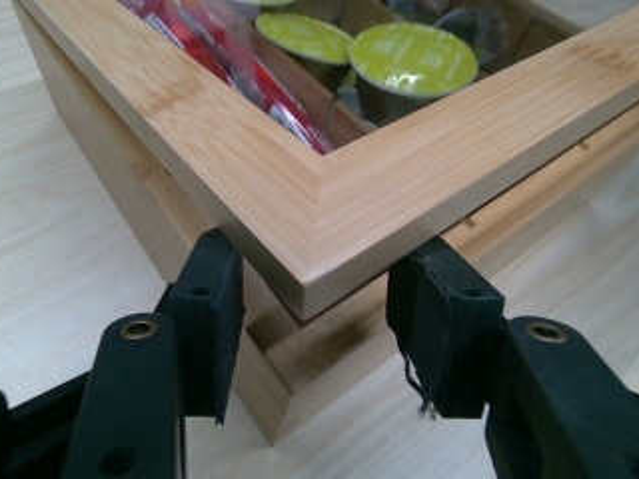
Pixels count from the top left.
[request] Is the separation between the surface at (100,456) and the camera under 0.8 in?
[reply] nope
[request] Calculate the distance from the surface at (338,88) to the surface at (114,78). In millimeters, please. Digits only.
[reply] 116
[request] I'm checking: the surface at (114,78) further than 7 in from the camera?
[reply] nope
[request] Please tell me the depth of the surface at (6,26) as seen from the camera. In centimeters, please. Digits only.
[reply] 29.0
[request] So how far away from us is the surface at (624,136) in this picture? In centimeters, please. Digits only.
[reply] 18.4
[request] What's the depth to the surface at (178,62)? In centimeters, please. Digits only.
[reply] 11.7
